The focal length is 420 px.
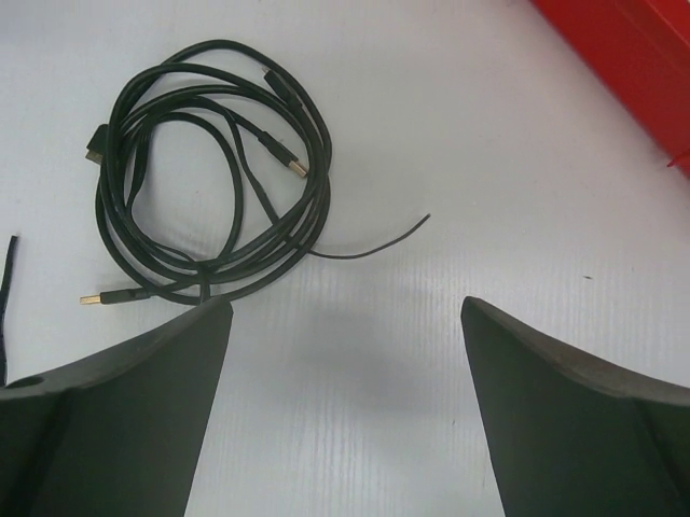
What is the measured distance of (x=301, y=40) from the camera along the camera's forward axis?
0.924 feet

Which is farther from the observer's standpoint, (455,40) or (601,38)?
(455,40)

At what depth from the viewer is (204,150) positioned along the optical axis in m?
0.278

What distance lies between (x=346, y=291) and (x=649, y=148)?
211mm

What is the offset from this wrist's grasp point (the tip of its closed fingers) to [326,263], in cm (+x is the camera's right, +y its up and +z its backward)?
(-1.1, 1.8, -11.7)

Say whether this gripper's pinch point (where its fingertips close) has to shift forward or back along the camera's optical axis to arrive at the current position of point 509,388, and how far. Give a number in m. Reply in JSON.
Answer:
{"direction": "back", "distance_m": 0.042}

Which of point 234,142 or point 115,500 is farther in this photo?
point 234,142

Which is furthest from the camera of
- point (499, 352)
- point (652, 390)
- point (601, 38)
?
point (601, 38)

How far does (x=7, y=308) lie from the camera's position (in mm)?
274

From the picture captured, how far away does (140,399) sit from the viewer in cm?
8.8

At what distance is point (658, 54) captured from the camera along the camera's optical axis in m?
0.216

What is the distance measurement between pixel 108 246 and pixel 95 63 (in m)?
0.131

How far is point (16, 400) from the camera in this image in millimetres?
62

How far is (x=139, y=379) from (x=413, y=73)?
0.838 ft

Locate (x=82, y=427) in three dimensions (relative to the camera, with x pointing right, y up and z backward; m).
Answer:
(-0.044, -0.027, -0.069)

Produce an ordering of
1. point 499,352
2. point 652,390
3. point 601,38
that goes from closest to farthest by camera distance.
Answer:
point 652,390 → point 499,352 → point 601,38

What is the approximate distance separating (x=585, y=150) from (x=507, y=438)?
0.734 ft

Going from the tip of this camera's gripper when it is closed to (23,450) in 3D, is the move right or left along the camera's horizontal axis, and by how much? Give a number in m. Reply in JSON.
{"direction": "left", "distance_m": 0.043}

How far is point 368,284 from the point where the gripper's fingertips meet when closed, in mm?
116

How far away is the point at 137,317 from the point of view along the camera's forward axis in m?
0.270

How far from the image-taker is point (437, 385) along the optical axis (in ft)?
0.842

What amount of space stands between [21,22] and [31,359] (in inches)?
9.22

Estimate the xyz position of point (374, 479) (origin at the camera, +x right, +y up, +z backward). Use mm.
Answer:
(17, -131, -254)

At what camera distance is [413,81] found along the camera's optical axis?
275mm

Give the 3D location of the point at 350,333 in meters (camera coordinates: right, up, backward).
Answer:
(0.003, -0.043, -0.262)

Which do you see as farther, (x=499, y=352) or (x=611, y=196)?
(x=611, y=196)

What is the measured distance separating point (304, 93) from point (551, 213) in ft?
0.574
